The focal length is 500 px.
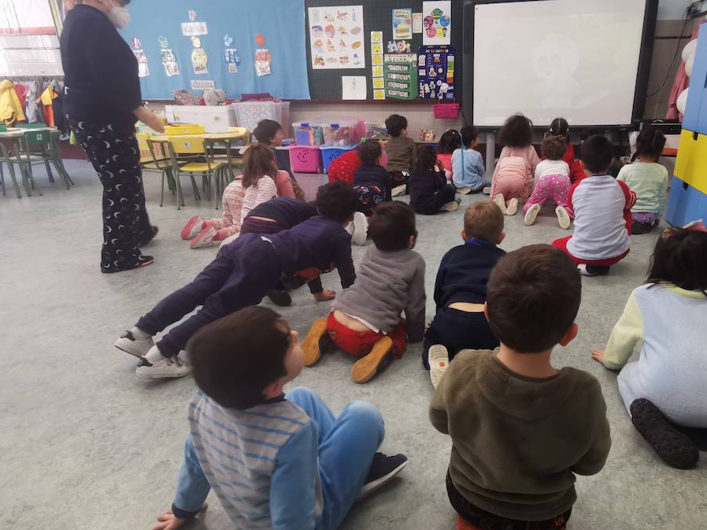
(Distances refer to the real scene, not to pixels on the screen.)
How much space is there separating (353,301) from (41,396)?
1.27 metres

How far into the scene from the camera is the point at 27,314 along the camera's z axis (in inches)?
115

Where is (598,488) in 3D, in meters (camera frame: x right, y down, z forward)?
(0.71, 0.65, 1.34)

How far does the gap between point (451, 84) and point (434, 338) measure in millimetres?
4706

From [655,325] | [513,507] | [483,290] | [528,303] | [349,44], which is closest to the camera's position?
[528,303]

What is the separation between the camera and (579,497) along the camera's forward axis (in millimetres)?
1322

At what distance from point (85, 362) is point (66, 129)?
6305 mm

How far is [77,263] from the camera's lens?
12.1 feet

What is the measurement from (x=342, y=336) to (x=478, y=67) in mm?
4469

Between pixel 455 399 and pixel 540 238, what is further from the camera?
pixel 540 238

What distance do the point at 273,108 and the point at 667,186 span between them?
15.2ft

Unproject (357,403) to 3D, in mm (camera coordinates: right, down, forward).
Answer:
(20, 393, 1410)

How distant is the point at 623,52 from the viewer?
4868mm

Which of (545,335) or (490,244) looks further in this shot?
(490,244)

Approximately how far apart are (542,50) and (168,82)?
4.98 meters

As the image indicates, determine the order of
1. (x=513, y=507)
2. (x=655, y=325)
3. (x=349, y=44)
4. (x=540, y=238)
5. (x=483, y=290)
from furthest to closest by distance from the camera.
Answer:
(x=349, y=44), (x=540, y=238), (x=483, y=290), (x=655, y=325), (x=513, y=507)

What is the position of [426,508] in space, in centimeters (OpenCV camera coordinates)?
(21, 68, 136)

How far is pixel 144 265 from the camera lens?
3.54 meters

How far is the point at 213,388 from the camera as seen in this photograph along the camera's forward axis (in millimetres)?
997

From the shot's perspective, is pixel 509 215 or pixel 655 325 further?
pixel 509 215

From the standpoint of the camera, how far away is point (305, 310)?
8.91ft

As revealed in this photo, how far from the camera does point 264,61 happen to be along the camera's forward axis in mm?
6658

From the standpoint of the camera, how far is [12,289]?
328 cm
